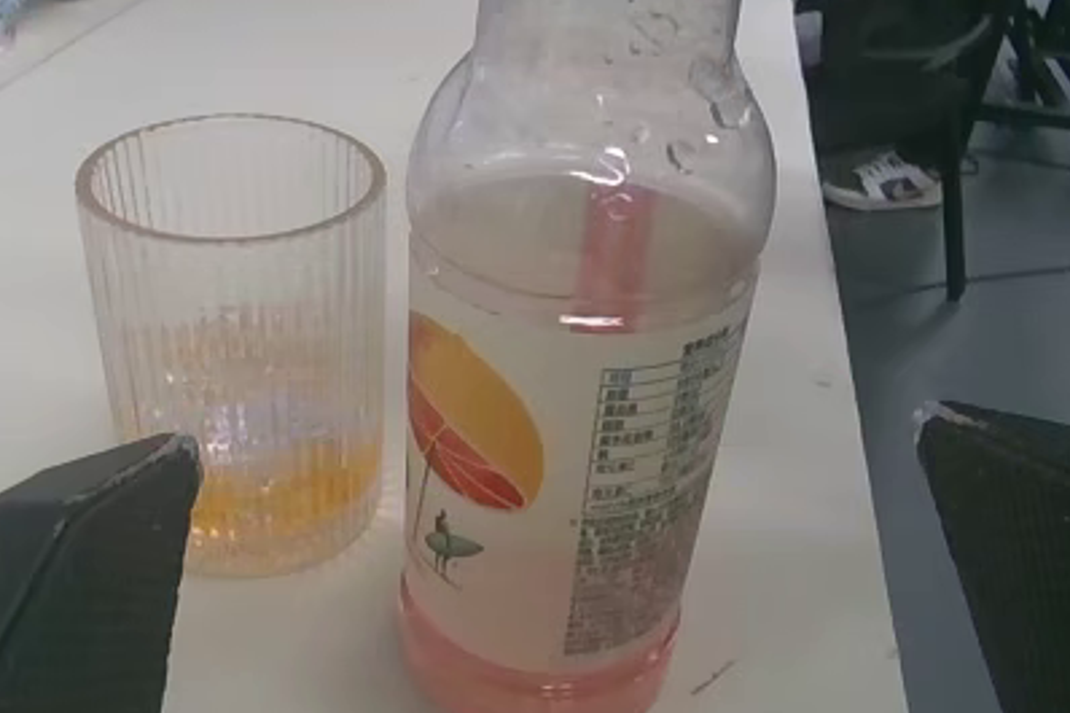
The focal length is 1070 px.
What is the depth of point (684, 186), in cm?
16.8
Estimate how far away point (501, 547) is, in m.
0.200
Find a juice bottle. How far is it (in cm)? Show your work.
Location: (590, 170)
Endpoints: (411, 224), (766, 232)
Size in pixels = sqrt((766 - 411)^2 + (232 - 224)^2) = 355 px
Actual size: about 6.0 cm
Depth = focal length * actual size / size in pixels = 1070 * 6.0 / 355 = 18.1 cm
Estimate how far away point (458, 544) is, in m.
0.206
